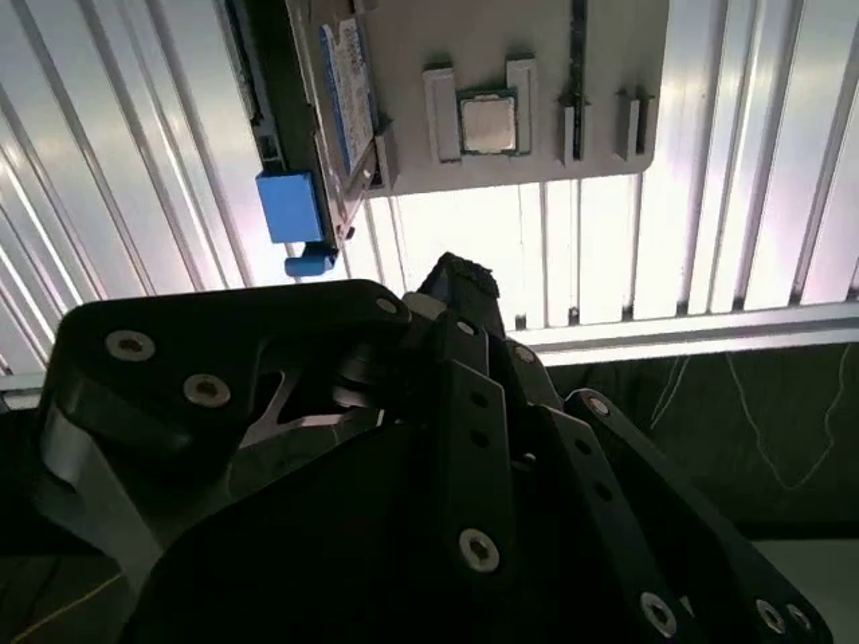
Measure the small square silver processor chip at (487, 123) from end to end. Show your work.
Physical size ≈ 3.4 cm
Edge pixels: (487, 94), (489, 153)
Size in pixels = √((489 − 487)² + (153 − 94)²) = 59 px
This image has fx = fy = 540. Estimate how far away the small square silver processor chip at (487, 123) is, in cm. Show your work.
Distance from the camera = focal length × physical size ÷ size in pixels = 540 × 3.4 ÷ 59 = 31.1 cm
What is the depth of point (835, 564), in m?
1.745
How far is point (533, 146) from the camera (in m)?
0.323
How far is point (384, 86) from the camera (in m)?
0.315
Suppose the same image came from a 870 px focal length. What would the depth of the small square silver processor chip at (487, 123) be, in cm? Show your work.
Distance from the camera = focal length × physical size ÷ size in pixels = 870 × 3.4 ÷ 59 = 50.1 cm
